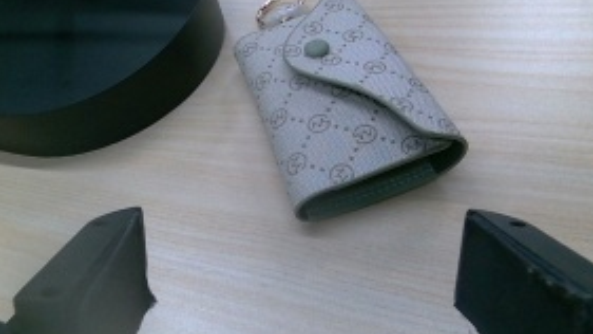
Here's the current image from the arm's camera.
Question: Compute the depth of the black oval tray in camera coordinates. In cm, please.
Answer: About 28.7 cm.

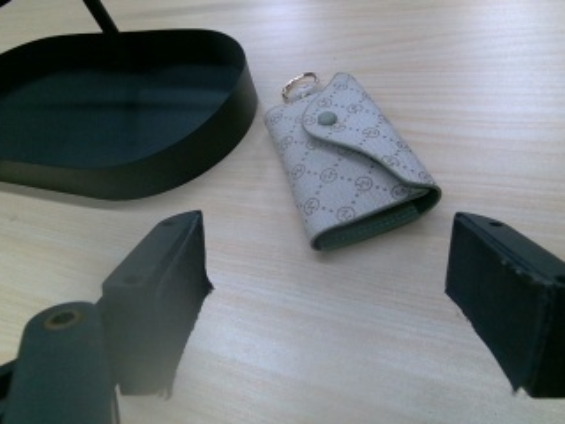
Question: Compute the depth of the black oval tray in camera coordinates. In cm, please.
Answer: About 31.1 cm.

